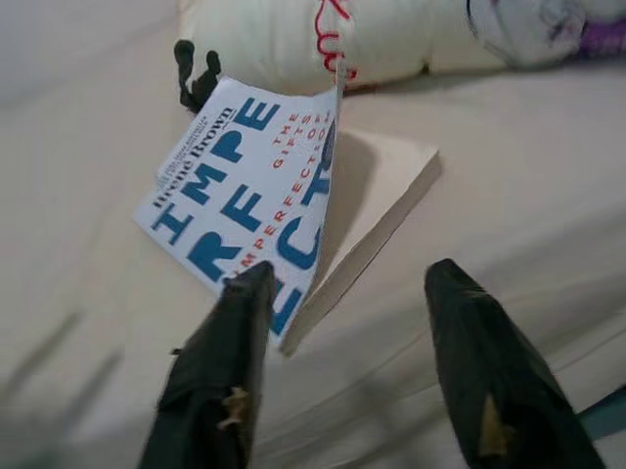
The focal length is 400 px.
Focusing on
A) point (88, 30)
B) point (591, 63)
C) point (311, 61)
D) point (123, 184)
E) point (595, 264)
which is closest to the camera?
point (595, 264)

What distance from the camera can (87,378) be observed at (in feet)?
0.803

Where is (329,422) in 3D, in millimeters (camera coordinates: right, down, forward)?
(9, 117, 241)

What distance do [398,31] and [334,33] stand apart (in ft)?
0.158

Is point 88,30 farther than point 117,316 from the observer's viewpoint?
Yes

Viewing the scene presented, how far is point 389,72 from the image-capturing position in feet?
0.994

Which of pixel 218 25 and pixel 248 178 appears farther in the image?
pixel 218 25

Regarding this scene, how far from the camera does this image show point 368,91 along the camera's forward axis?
12.69 inches

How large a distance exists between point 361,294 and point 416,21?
0.614 ft

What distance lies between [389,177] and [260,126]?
114mm

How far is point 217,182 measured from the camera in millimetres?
293

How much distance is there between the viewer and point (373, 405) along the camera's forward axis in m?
0.241

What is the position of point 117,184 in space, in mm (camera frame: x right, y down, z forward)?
(-195, -46, 394)

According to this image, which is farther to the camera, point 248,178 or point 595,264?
point 248,178

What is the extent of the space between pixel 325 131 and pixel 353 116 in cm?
7.7

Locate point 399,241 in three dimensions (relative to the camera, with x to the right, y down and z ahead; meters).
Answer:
(0.048, 0.007, 0.222)

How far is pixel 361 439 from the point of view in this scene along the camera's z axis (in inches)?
10.28

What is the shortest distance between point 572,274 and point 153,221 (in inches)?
11.23

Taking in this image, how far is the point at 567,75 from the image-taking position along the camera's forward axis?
0.253 meters

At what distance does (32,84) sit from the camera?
0.877 meters

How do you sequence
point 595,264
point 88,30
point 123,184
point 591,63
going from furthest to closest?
1. point 88,30
2. point 123,184
3. point 591,63
4. point 595,264

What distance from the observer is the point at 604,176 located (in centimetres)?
20.4

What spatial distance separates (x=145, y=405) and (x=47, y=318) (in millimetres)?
132
